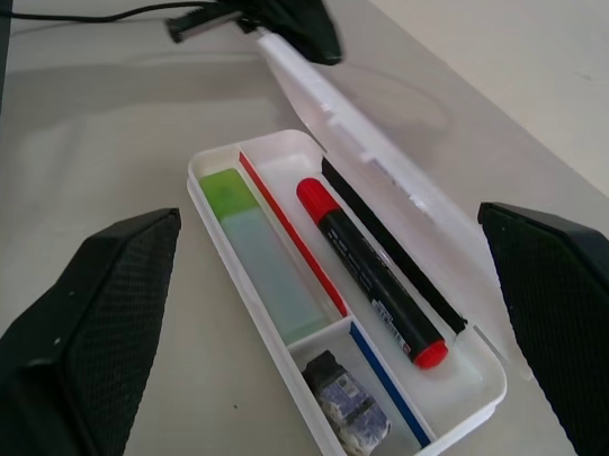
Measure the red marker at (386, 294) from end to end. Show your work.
Actual size ≈ 12.3 cm
Endpoints: (301, 181), (438, 364)
Size in the image = sqrt((438 - 301)^2 + (364 - 181)^2) = 229 px
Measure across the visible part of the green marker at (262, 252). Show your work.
Actual size ≈ 2.4 cm
Endpoints: (242, 265), (281, 242)
Size in the image = sqrt((281 - 242)^2 + (265 - 242)^2) = 45 px
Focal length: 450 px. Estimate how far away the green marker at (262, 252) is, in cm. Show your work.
Distance from the camera = focal length * actual size / size in the image = 450 * 2.4 / 45 = 24.0 cm
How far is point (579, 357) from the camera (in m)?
0.068
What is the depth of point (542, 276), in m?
0.078
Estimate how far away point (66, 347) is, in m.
0.056
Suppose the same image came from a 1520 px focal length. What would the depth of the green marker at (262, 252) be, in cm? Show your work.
Distance from the camera = focal length * actual size / size in the image = 1520 * 2.4 / 45 = 81.1 cm
